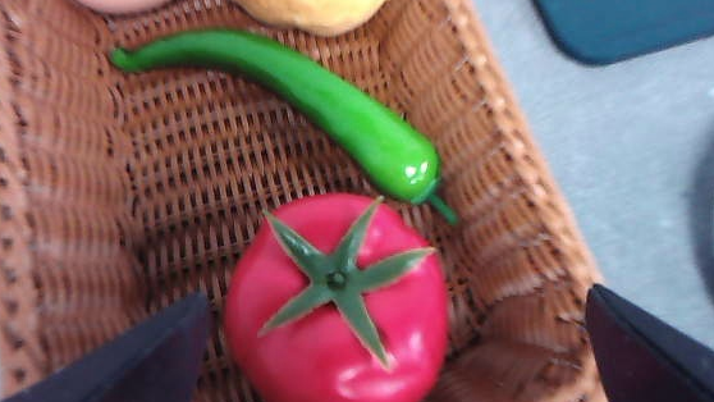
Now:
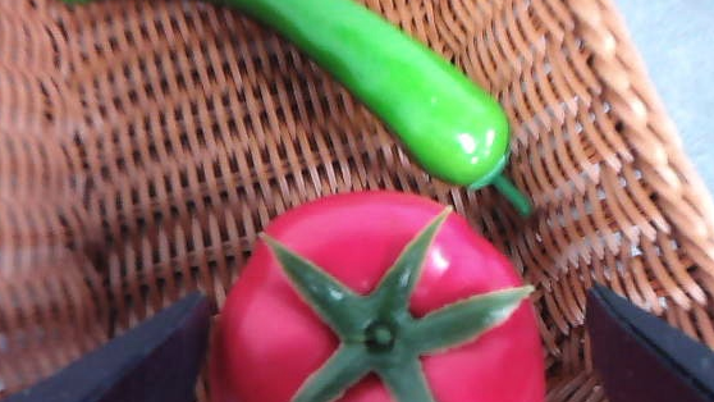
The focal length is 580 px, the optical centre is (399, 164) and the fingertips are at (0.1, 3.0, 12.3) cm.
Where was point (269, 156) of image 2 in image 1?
[267, 182]
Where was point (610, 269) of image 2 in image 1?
[508, 258]
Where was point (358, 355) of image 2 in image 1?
[322, 289]
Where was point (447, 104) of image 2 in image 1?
[392, 142]
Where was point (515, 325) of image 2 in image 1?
[425, 277]
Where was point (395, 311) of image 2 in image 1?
[347, 264]
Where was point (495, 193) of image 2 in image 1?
[432, 209]
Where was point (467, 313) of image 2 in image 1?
[392, 264]
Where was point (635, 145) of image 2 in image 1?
[516, 169]
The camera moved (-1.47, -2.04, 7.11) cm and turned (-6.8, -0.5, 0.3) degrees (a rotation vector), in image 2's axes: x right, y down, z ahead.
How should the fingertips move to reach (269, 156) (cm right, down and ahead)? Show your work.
Same point in image 1: (267, 182)
Lens distortion: small
With the camera's turn undone = (267, 182) rotated by (6.8, 0.5, -0.3) degrees = (272, 114)
Parallax in y = 114 - 156 = -42 px
Pixels from centre = 114 - 164 = -50 px
Depth = (focal length * move down - pixels from centre * move ahead) / parallax = (580 * (-2.04) - (-50) * 7.11) / (-42) = (-1183.2 - (-355.5)) / (-42) = -827.7 / (-42) = 19.7 cm
Right of the camera = (x - centre x) * depth / focal length = (269 - 399) * 19.7 / 580 = -4.4 cm
Down from the camera = (y - centre y) * depth / focal length = (156 - 164) * 19.7 / 580 = -0.3 cm
From the fingertips = (right, down, depth) - fingertips = (-4.4, -0.3, 19.7) - (0.1, 3.0, 12.3) = (-4.5, -3.3, 7.4) cm
Is that point where the fingertips would close? no
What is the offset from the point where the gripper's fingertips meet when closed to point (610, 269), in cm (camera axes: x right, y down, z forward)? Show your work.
Same point in image 1: (508, 258)
Lens distortion: small
With the camera's turn undone = (508, 258) rotated by (6.8, 0.5, -0.3) degrees = (512, 188)
Parallax in x = 512 - 610 = -98 px
Pixels from centre = 512 - 399 = 113 px
Depth = (focal length * move right - pixels from centre * move ahead) / parallax = (580 * (-1.47) - 113 * 7.11) / (-98) = (-852.6 - 803.43) / (-98) = -1656.03 / (-98) = 16.9 cm
Right of the camera = (x - centre x) * depth / focal length = (610 - 399) * 16.9 / 580 = 6.1 cm
Down from the camera = (y - centre y) * depth / focal length = (269 - 164) * 16.9 / 580 = 3.1 cm
From the fingertips = (right, down, depth) - fingertips = (6.1, 3.1, 16.9) - (0.1, 3.0, 12.3) = (6.0, 0.1, 4.6) cm
Is that point where the fingertips would close? no
